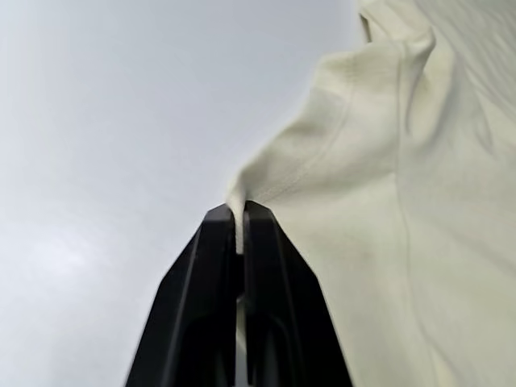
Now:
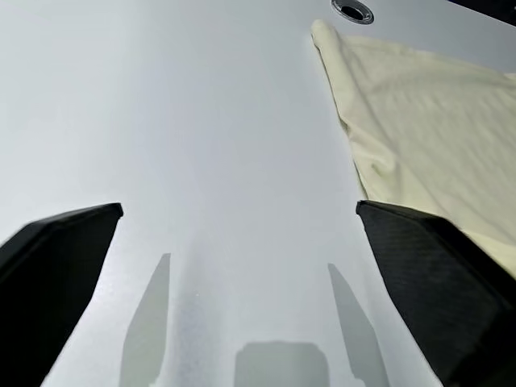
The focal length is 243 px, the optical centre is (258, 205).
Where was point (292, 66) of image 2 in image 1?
out of view
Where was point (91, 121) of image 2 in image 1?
out of view
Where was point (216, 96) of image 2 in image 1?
out of view
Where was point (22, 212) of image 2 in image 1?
out of view
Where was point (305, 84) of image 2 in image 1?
out of view
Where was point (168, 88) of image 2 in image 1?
out of view
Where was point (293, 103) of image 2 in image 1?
out of view
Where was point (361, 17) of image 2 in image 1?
out of view
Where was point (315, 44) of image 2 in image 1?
out of view
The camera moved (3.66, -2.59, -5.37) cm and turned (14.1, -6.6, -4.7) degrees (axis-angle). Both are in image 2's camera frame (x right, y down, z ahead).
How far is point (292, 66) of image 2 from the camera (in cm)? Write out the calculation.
In image 1: out of view, so can't triangulate
Estimated depth ≈ 25.0 cm
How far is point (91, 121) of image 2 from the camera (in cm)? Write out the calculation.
In image 1: out of view, so can't triangulate
Estimated depth ≈ 17.3 cm
